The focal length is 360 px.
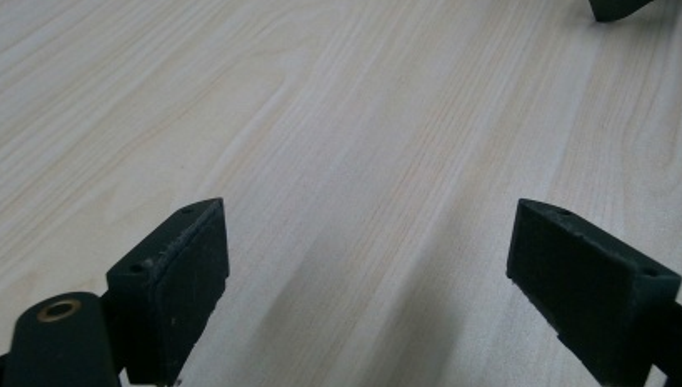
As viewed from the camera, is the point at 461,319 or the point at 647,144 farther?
the point at 647,144

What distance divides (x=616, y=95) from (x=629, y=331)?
0.144 metres

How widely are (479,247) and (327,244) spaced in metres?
0.056

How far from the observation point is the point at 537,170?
14.9 cm

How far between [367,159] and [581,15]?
0.146 meters

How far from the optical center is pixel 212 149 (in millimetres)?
155

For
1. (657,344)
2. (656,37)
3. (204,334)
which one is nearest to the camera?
(657,344)

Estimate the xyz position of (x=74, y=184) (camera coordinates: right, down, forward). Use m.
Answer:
(-0.111, -0.004, 0.148)

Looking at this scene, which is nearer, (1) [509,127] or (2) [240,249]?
(2) [240,249]

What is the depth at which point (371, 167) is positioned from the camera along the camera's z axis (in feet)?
0.493

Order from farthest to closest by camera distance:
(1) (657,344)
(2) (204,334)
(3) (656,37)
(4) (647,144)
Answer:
(3) (656,37) → (4) (647,144) → (2) (204,334) → (1) (657,344)

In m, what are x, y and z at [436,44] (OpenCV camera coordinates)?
(0.048, -0.076, 0.183)

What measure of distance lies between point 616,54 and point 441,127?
10.2 centimetres

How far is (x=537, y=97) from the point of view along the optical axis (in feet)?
0.547

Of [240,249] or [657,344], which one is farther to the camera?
[240,249]

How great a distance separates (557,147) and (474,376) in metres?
0.100

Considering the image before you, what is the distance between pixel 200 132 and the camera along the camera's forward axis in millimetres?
159

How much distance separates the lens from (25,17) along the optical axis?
196mm

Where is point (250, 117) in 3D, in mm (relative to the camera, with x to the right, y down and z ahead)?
(-41, -34, 163)

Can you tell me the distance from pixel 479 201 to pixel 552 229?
0.063 m

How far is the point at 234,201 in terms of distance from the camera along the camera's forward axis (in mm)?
144

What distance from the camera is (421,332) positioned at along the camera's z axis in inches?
4.78

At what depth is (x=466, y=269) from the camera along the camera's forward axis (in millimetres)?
131
